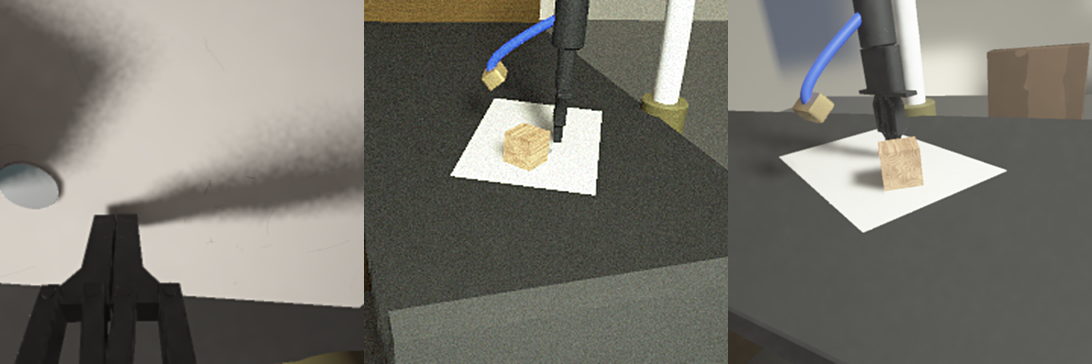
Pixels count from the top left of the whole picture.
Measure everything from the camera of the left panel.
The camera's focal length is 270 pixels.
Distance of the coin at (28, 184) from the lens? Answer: 4.1 in
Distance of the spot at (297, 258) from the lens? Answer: 6.3 in
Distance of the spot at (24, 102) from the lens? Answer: 3.4 in
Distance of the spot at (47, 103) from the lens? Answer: 3.4 in
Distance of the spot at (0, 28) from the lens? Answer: 2.8 in
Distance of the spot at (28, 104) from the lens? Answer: 3.4 in
